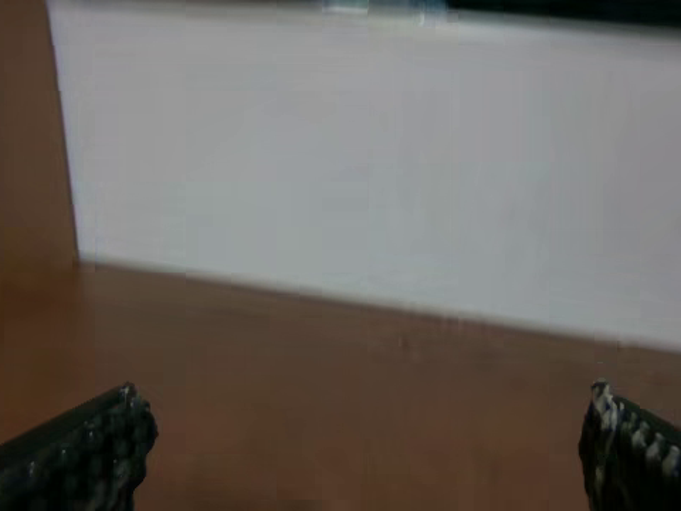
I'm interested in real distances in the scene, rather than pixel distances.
Between the point at (314,190) and the point at (372,315), what's the distance? Answer: Roughly 18.5 cm.
Between the point at (74,91) and the point at (402,83), what's the distance? Answer: Roughly 45.2 cm.
Between the point at (467,71) and the point at (529,325), what's the distance? Answer: Roughly 34.2 cm.
Work out how far the point at (649,81) is from the camera's viewpoint. Answer: Roughly 49.7 cm.
Taking 92 cm as the threshold, is the point at (314,190) beyond it from the camera? Reply YES or NO. Answer: NO.
From this vantage point, how far off is the point at (402,83)? Answer: Roughly 55.7 cm.
Does the camera see the point at (74,91) at a greater distance than the point at (467,71)? Reply YES or NO. Answer: YES.
